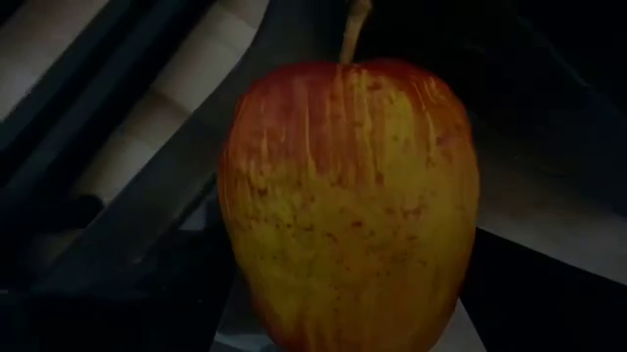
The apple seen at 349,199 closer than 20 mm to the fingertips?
No.
